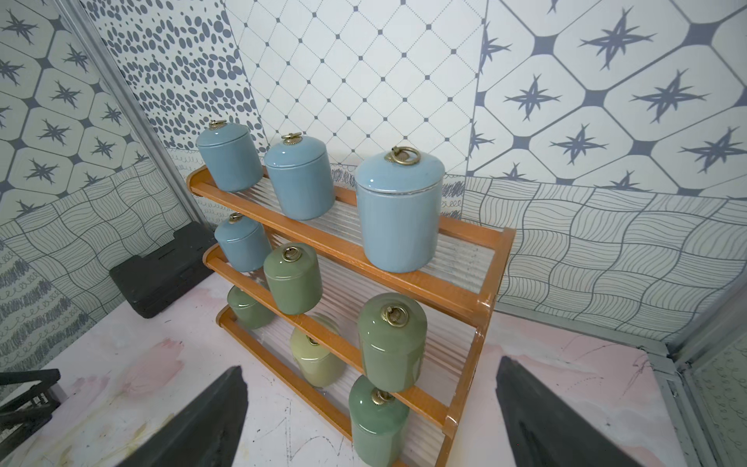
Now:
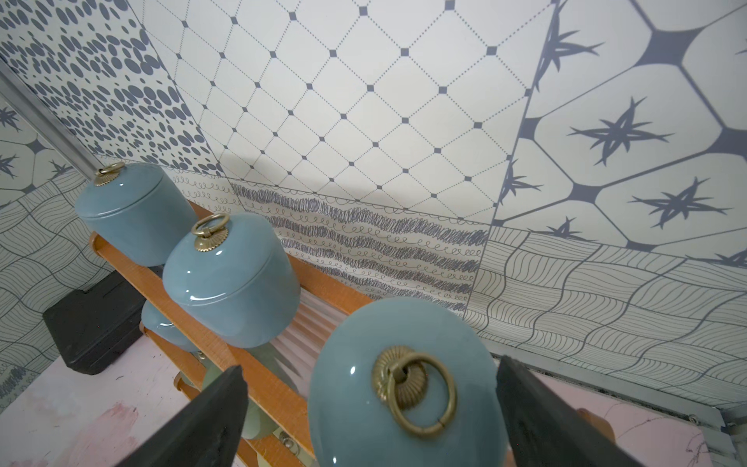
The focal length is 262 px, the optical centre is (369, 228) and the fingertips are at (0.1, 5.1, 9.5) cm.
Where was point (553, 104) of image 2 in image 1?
[492, 82]
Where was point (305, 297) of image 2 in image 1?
[337, 206]
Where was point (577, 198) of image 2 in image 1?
[517, 147]
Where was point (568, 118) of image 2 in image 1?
[502, 90]
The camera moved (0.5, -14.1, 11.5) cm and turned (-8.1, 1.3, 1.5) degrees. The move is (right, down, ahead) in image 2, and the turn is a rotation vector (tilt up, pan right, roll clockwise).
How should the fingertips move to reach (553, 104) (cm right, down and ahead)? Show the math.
In image 1: (492, 82)
Lens distortion: small, but non-square pixels can throw off triangulation
Estimated depth ≈ 20.5 cm
Right of the camera ≈ 14.5 cm
Down from the camera ≈ -9.0 cm
From the fingertips = (right, down, depth) - fingertips = (14.5, -9.0, 20.5) - (0.1, 5.1, 9.5) = (14.4, -14.1, 11.0) cm
Between the fingers? no
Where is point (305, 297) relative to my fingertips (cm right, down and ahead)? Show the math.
In image 1: (337, 206)
Lens distortion: small
Without the rotation = (337, 206) rotated by (8.1, -1.3, -1.5) degrees = (329, 169)
Disparity in y = 169 - 297 = -128 px
Pixels from centre = 169 - 228 = -59 px
Depth = (focal length × move down - pixels from centre × move ahead) / disparity = (262 × (-14.1) - (-59) × 11.5) / (-128) = (-3694.2 - (-678.5)) / (-128) = -3015.7 / (-128) = 23.6 cm
Right of the camera ≈ -5.8 cm
Down from the camera ≈ 5.8 cm
From the fingertips = (right, down, depth) - fingertips = (-5.8, 5.8, 23.6) - (0.1, 5.1, 9.5) = (-5.9, 0.7, 14.1) cm
Between the fingers? no
